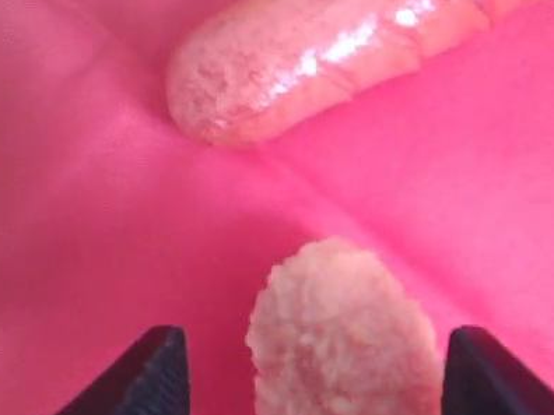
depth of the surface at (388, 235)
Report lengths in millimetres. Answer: Roughly 144 mm.
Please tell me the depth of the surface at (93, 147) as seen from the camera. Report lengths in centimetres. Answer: About 15.6 cm.
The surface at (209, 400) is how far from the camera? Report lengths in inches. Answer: 5.8 in from the camera.
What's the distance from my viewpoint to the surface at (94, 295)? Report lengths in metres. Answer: About 0.152 m from the camera.
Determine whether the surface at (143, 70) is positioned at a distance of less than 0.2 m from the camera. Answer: Yes
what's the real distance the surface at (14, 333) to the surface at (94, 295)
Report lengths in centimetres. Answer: Somewhere around 1.9 cm.
